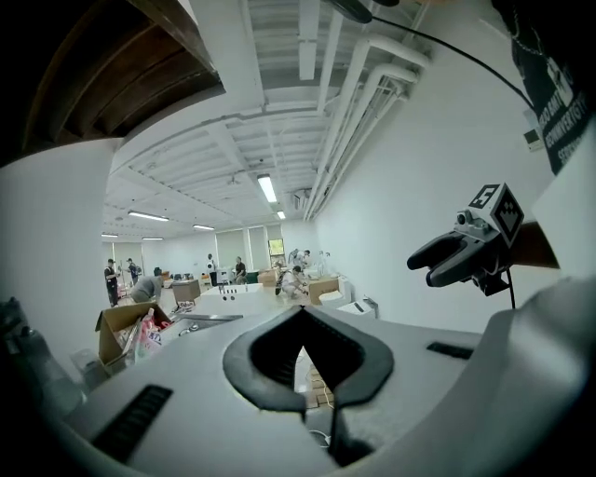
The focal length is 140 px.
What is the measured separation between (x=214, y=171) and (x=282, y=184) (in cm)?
148.6

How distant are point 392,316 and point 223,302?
3.377 m

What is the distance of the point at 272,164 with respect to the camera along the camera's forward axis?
223.6 centimetres

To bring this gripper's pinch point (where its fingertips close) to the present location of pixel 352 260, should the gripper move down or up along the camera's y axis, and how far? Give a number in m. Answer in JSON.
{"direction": "down", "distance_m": 0.390}

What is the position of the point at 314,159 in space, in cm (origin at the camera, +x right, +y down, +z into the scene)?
(25.2, -129.9, 218.6)

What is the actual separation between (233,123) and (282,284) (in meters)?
3.785

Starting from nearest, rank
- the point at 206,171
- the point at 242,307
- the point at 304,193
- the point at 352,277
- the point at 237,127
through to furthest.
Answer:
the point at 237,127
the point at 206,171
the point at 352,277
the point at 242,307
the point at 304,193

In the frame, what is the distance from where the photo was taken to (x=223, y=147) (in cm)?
134.4

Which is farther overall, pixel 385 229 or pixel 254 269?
pixel 254 269

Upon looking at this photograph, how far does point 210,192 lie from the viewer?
2809 millimetres

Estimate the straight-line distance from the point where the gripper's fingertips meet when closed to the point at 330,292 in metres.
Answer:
3.126

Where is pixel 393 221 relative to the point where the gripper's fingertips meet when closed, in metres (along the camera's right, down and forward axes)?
(0.983, -0.215, 1.202)

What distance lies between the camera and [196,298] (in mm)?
3704

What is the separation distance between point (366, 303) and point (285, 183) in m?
2.872

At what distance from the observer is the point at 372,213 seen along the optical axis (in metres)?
1.680

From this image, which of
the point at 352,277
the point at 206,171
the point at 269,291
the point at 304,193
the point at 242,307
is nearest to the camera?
the point at 206,171

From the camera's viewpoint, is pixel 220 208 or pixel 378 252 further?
pixel 220 208

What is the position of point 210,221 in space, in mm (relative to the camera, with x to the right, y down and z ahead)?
(-3166, -548, 4520)

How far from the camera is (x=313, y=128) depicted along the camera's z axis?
149.3 cm

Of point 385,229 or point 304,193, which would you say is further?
point 304,193

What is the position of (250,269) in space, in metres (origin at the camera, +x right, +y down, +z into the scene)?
(-1.813, 1.246, 5.017)

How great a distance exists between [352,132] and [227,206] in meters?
3.811

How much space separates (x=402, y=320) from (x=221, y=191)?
3885 millimetres

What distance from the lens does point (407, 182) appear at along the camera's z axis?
3.343ft

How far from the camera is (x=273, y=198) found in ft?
9.687

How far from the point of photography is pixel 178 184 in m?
2.152

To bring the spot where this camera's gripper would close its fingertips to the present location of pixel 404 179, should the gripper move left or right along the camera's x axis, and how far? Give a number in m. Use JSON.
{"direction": "right", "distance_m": 0.948}
